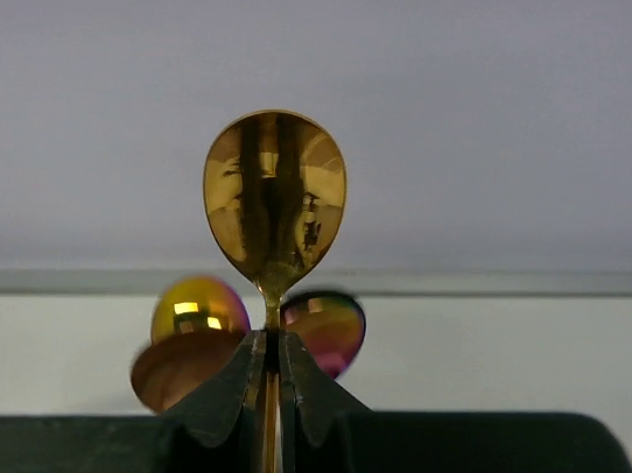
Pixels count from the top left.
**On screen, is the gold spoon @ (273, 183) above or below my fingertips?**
above

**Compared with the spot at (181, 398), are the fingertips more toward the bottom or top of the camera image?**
top

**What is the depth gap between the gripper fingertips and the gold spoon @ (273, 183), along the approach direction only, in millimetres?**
about 15 millimetres

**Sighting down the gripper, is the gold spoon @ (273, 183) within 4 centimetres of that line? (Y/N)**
N

